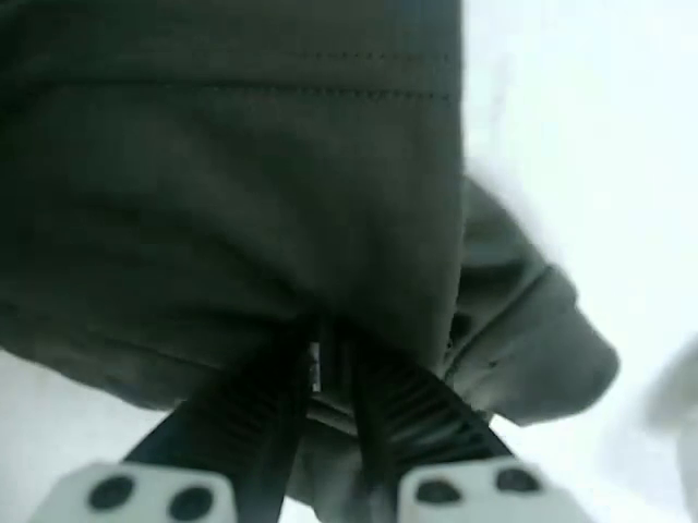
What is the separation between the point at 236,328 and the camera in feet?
0.426

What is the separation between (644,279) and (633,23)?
0.059 metres

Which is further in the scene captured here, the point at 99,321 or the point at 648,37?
the point at 99,321

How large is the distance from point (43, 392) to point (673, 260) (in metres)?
0.176

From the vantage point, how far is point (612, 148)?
0.363ft

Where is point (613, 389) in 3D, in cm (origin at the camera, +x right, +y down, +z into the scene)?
(6.9, 3.5, 13.5)

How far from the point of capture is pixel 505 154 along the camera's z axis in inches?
4.42

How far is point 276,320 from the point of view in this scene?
5.11 inches

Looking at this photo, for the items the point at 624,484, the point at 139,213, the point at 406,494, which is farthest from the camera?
the point at 624,484

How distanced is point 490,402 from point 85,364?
111 mm

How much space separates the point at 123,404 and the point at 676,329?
15.4 centimetres

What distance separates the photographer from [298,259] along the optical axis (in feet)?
0.413

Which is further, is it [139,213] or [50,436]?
[50,436]

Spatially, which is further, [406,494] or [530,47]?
[530,47]

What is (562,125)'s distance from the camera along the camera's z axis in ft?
0.358

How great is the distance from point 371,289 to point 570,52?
0.070 metres

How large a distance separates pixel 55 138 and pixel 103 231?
0.024 meters

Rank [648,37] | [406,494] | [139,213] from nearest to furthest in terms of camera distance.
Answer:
[406,494], [648,37], [139,213]

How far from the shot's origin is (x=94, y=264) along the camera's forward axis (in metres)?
0.126

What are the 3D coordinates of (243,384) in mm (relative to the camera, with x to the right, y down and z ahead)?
(-24, 25, 101)

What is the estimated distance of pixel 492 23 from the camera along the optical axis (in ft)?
0.335

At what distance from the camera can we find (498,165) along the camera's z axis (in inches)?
4.46

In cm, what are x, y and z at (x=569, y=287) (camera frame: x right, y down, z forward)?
(5.2, 0.6, 12.3)
